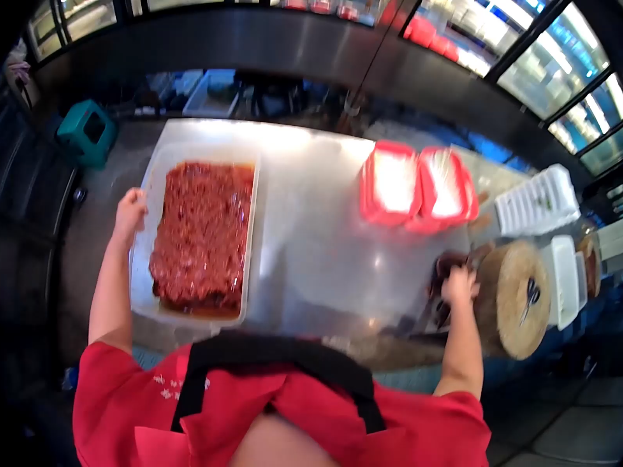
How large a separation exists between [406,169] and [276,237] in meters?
0.372

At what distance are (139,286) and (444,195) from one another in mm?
733

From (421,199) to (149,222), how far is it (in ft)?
2.072

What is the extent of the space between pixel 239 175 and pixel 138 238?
0.886 ft

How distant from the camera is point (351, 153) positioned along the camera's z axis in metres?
0.673

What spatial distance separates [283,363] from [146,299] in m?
0.362

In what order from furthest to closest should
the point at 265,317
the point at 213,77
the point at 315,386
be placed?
the point at 213,77
the point at 265,317
the point at 315,386

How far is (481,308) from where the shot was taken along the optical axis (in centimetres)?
55.0

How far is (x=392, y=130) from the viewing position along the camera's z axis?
1.661 metres

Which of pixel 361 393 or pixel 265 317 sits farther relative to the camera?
pixel 265 317

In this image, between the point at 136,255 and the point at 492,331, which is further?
the point at 492,331

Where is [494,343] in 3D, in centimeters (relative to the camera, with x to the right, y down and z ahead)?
(59.1, 36.9, 55.3)

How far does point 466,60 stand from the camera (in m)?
0.996

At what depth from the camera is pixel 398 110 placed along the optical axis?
1.525 m

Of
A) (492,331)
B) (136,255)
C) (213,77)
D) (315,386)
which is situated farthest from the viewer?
(213,77)

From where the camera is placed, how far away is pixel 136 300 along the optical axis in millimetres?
366

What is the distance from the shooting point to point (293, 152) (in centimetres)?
63.0

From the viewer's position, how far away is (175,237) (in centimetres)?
47.3

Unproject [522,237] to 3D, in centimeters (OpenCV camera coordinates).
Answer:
(91.7, 2.1, 74.6)

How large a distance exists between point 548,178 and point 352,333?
812 mm

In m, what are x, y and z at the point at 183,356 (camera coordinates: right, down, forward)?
(-0.153, 0.143, 0.225)

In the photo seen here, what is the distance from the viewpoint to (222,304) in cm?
46.2

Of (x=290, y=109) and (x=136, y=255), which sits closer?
(x=136, y=255)
